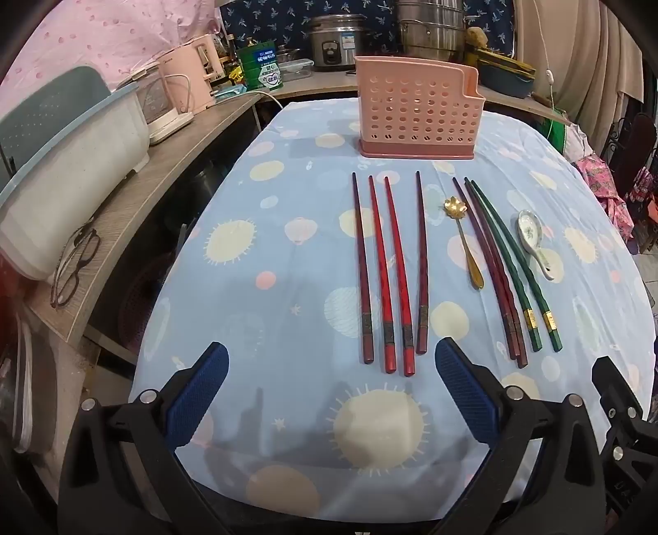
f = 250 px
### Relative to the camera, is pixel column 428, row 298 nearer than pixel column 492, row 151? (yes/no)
yes

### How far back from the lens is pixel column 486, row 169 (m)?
0.308 m

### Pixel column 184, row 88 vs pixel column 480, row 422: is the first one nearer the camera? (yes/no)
no

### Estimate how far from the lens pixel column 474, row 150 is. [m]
0.345 m

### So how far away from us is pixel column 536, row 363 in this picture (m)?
0.148 m

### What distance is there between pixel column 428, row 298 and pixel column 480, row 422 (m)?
0.146 m

